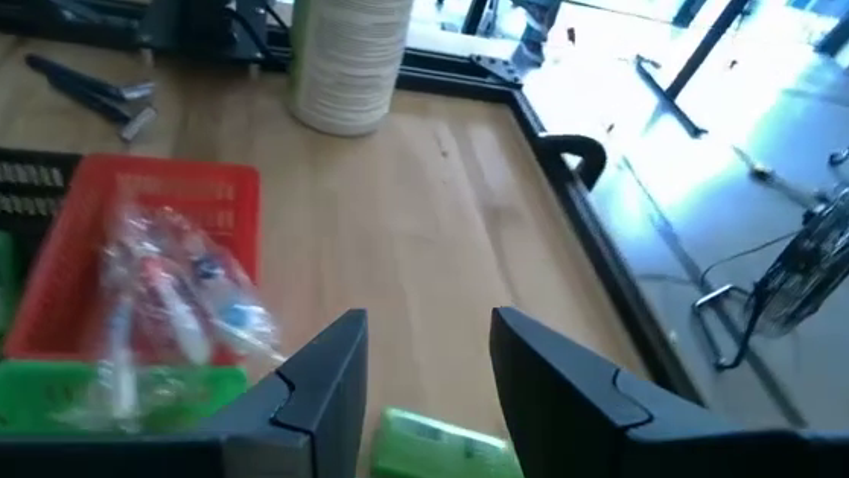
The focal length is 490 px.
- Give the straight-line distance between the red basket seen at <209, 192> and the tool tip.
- It measures 28.3cm.
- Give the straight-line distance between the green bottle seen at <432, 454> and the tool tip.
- It measures 19.4cm.
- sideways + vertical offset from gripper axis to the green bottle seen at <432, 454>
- It's 1.3cm to the right and 15.3cm down.
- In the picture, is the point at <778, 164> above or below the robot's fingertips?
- The point at <778, 164> appears above the robot's fingertips in the picture.
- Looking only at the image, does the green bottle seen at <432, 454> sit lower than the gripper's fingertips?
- Yes.
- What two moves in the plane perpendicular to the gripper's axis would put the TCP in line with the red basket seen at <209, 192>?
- It's 14.0cm to the left and 3.5cm down.
